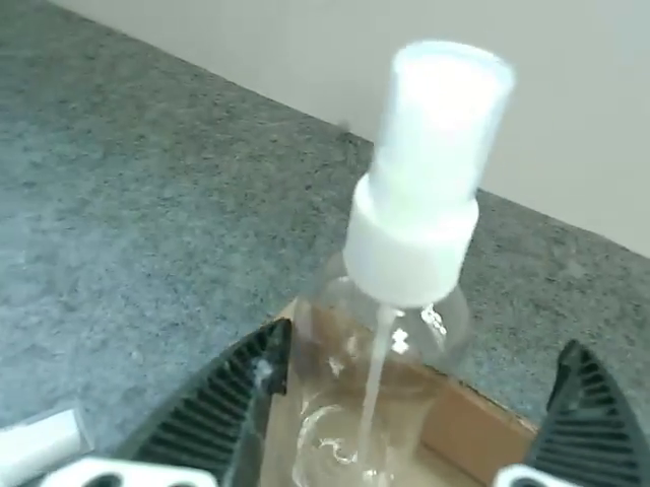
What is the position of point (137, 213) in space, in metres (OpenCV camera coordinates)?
(-0.102, -0.016, 0.234)

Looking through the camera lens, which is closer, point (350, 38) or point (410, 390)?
point (410, 390)

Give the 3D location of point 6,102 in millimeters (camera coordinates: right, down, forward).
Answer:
(-205, -88, 284)

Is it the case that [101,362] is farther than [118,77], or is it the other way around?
[118,77]

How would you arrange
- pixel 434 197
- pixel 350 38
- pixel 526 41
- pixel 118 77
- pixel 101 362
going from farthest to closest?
pixel 118 77
pixel 350 38
pixel 526 41
pixel 101 362
pixel 434 197

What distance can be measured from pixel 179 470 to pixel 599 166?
249 mm

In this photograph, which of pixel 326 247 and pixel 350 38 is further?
pixel 350 38

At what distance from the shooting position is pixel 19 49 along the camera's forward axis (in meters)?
0.329

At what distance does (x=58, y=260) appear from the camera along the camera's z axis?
0.209 metres

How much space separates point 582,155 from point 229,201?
0.622 ft

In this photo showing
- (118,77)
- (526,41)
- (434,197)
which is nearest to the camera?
(434,197)

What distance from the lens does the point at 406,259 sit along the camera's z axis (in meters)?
0.079

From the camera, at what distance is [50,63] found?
0.320 meters

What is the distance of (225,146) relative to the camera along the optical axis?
28.0cm

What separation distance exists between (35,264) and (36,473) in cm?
9.8

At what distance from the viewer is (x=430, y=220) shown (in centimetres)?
7.5

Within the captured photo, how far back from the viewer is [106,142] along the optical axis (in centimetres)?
26.9

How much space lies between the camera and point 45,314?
0.190 m

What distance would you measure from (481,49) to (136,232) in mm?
197

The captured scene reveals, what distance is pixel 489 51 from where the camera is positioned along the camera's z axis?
235mm

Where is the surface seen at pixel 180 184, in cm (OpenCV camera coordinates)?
(-8.6, -3.3, 25.3)

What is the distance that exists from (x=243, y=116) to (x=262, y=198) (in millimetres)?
82

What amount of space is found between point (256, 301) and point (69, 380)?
0.252ft
